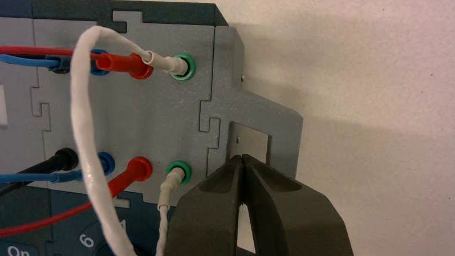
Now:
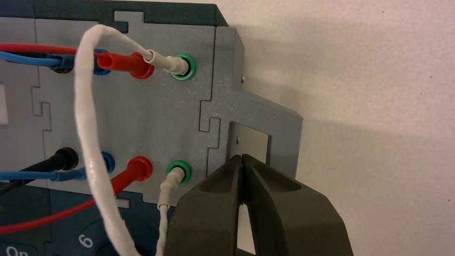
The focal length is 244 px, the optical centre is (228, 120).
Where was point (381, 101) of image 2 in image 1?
[381, 100]
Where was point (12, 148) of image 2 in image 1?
[12, 149]
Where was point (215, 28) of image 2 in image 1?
[215, 27]
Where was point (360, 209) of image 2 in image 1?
[360, 207]
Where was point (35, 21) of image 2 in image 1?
[32, 21]
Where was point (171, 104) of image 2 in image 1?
[171, 104]
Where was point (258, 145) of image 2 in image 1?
[258, 144]
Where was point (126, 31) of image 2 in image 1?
[125, 31]
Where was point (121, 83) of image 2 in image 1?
[120, 83]
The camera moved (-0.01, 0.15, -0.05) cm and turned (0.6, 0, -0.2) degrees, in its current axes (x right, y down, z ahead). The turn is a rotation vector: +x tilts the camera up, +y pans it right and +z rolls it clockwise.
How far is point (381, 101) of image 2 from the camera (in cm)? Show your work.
Same point in image 1: (381, 100)
Lens distortion: small
Corrected for the turn = (381, 100) rotated by (-0.6, 0, 0.2) degrees = (381, 103)
Shift in y = 103 - 101 = 2 px, too small to triangulate
Estimated depth ~ 19.5 cm
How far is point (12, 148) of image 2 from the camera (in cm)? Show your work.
Same point in image 1: (12, 149)
Lens distortion: small
Corrected for the turn = (12, 149) rotated by (-0.6, 0, 0.2) degrees = (12, 151)
Shift in y = 151 - 148 = 3 px, too small to triangulate
Estimated depth ~ 14.7 cm
